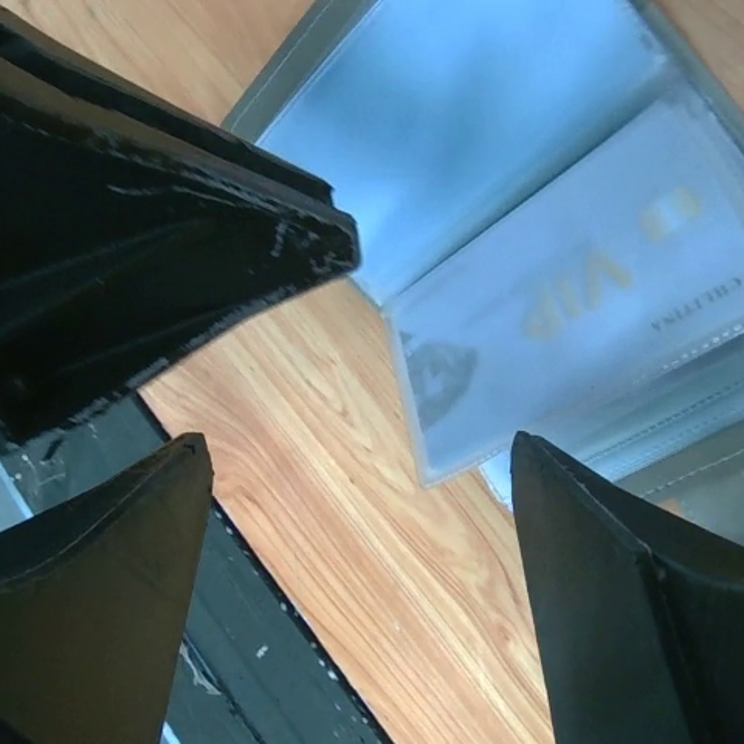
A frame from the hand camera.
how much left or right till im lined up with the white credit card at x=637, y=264 6.6 centimetres to the right
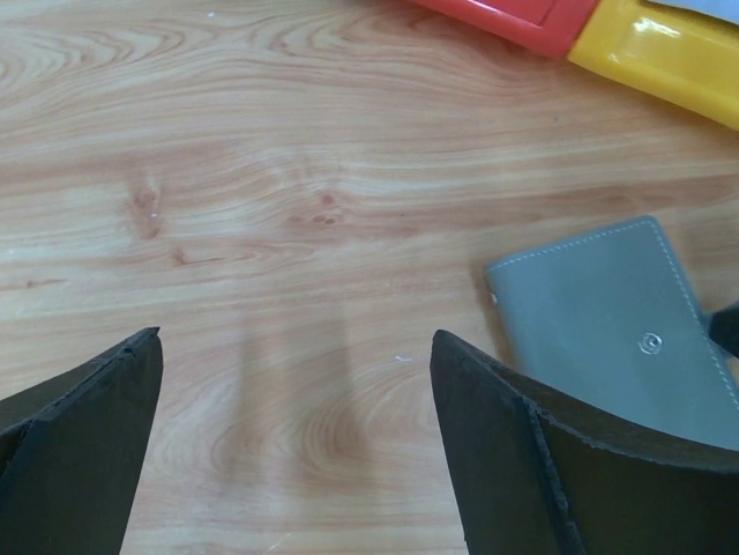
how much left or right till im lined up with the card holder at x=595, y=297 12.6 centimetres to the right
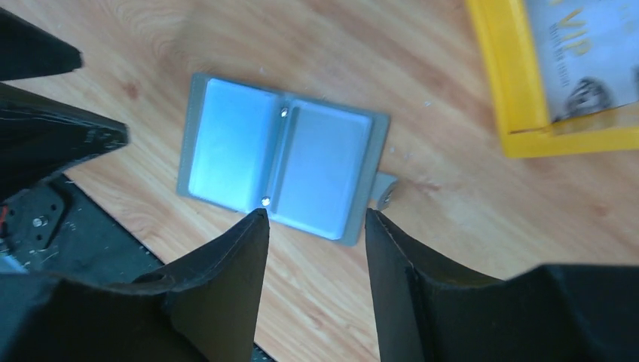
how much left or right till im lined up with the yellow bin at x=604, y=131 14.7 centimetres to the right
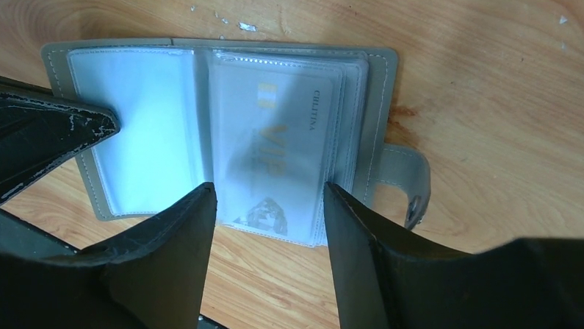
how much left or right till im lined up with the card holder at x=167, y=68 4.2 centimetres to the left
